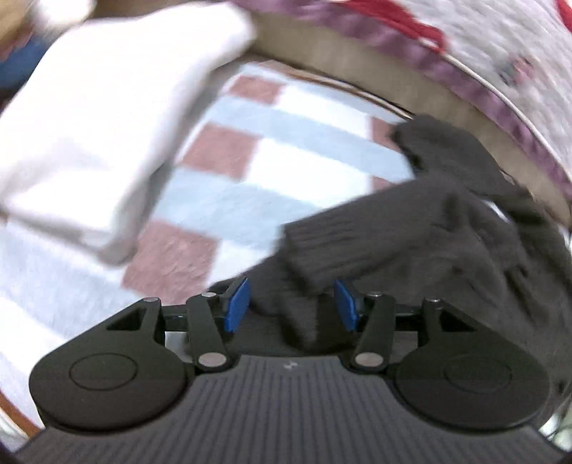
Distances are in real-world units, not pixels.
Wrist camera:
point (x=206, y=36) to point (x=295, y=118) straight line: 0.15 meters
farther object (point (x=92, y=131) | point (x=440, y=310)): Point (x=92, y=131)
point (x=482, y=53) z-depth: 0.27 meters
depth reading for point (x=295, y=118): 0.31 meters
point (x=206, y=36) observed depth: 0.22 meters
